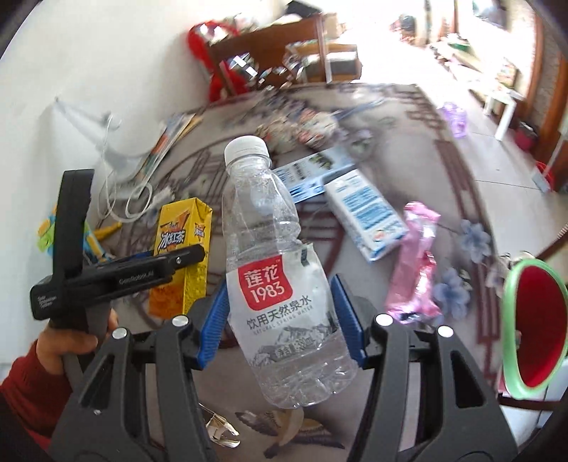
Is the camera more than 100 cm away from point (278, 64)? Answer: No.
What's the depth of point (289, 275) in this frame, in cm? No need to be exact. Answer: About 11 cm.
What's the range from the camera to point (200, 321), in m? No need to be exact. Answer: About 0.08 m.
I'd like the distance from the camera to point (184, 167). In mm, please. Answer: About 454 mm.
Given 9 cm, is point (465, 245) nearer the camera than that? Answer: No.
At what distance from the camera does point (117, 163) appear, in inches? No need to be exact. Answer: About 18 in.
